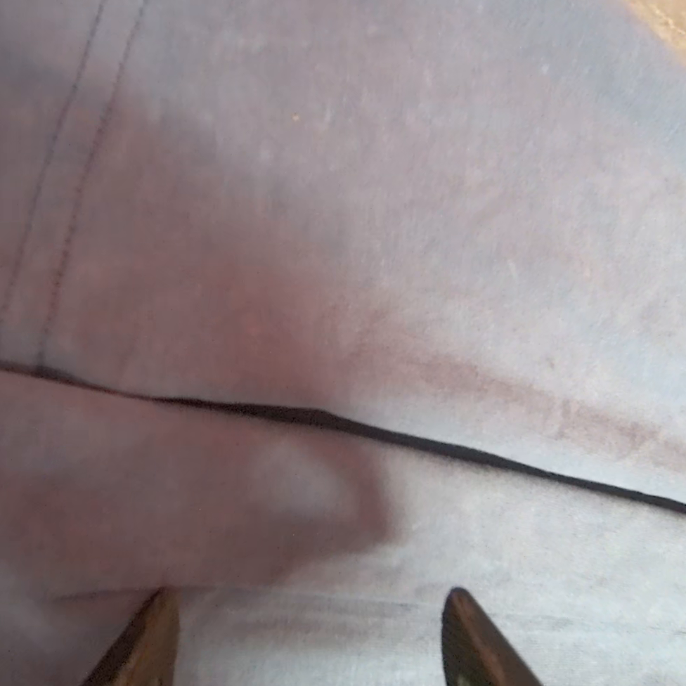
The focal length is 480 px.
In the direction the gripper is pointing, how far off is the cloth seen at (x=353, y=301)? 4.5cm.
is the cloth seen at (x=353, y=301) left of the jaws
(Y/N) N.
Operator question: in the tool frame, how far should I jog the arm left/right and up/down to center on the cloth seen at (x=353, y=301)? Right 1.2cm / up 4.6cm.
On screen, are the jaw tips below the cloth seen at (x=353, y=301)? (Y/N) Y.
